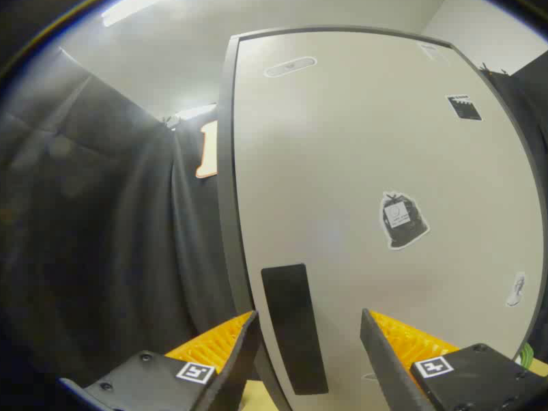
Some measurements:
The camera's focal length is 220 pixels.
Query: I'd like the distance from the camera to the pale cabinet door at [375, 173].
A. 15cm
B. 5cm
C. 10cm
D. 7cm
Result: A. 15cm
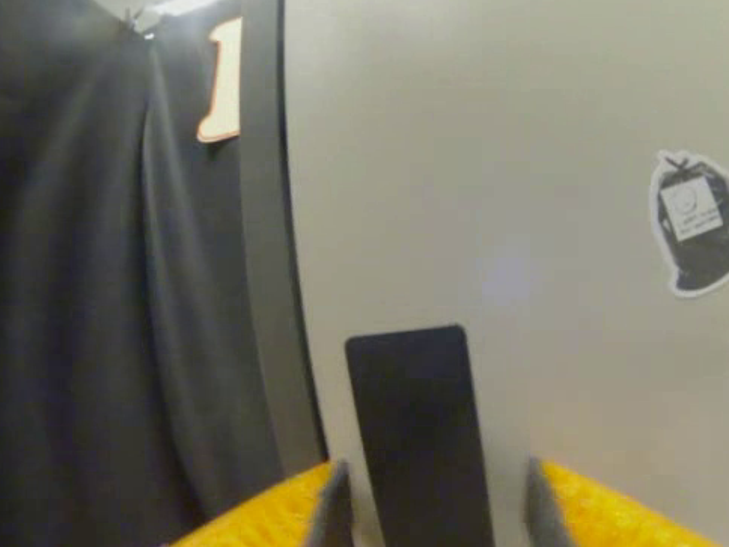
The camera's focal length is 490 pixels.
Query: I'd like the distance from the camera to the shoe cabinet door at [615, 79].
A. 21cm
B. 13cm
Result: B. 13cm
